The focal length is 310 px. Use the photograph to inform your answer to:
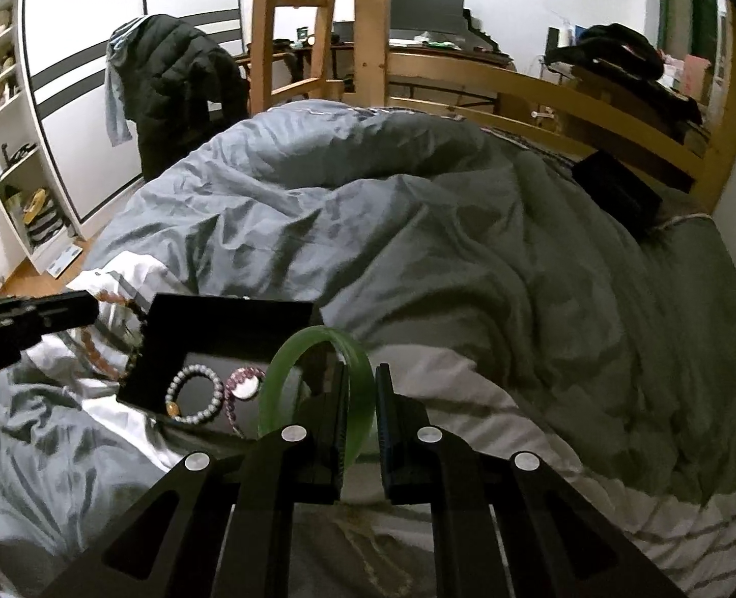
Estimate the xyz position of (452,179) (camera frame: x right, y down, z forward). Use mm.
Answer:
(126, -176, 431)

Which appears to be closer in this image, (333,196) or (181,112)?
(333,196)

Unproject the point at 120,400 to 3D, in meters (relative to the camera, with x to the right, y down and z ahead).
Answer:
(-0.212, 0.088, 0.197)

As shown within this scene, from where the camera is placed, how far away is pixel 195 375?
28.1cm

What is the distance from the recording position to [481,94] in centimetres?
153.2

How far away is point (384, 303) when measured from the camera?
28.9 cm

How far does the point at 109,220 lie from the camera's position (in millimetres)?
1484

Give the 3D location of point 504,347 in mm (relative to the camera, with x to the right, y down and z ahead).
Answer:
(129, 46, 276)

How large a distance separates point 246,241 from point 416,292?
190 millimetres

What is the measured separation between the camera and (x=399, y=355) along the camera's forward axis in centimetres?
24.4

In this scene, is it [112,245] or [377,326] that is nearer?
[377,326]

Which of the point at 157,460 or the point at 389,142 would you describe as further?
the point at 389,142

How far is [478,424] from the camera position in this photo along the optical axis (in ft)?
0.684

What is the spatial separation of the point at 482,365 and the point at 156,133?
57.77 inches

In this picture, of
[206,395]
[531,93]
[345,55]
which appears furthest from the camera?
[345,55]

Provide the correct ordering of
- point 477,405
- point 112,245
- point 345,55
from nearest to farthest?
point 477,405 → point 112,245 → point 345,55

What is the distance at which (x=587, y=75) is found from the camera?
531 mm

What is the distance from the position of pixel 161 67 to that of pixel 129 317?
4.098 ft

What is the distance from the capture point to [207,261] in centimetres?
32.5

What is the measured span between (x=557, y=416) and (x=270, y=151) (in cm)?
52.4

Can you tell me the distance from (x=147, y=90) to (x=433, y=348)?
1456 mm

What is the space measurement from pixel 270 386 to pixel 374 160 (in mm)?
381

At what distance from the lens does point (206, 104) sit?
108.4cm
